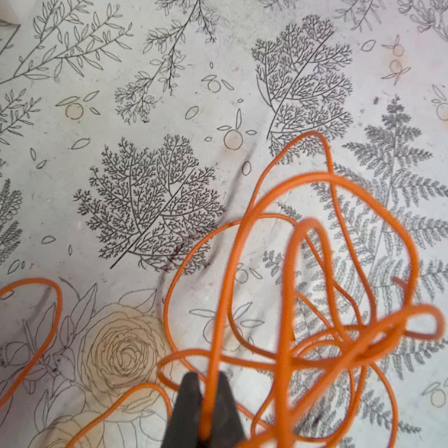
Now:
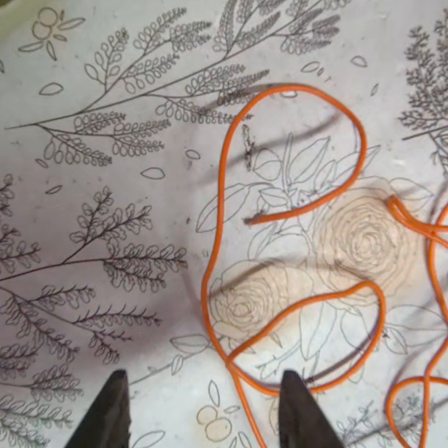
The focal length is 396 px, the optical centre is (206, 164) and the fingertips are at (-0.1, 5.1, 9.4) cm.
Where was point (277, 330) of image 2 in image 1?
out of view
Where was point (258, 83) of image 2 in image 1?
out of view
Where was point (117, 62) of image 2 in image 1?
out of view
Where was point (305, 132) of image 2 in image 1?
[34, 312]
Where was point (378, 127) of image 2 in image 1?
[88, 272]
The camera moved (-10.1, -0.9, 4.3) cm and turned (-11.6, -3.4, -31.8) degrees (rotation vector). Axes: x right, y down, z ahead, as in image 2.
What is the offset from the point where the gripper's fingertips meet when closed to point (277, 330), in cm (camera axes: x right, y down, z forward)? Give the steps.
Match in image 1: out of view, so can't triangulate
Depth by eye ≈ 13.0 cm
Right of the camera ≈ 2.4 cm
Down from the camera ≈ 5.1 cm
Offset = (right, down, depth) − fingertips = (2.4, 5.1, 13.0) − (-0.1, 5.1, 9.4) = (2.5, 0.0, 3.6) cm
Between the fingers? no
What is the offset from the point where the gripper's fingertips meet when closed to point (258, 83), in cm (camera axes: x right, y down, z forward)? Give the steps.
Match in image 1: out of view, so can't triangulate
Depth by eye ≈ 12.1 cm
Right of the camera ≈ 1.6 cm
Down from the camera ≈ -2.3 cm
Offset = (right, down, depth) − fingertips = (1.6, -2.3, 12.1) − (-0.1, 5.1, 9.4) = (1.7, -7.4, 2.7) cm
Between the fingers? no
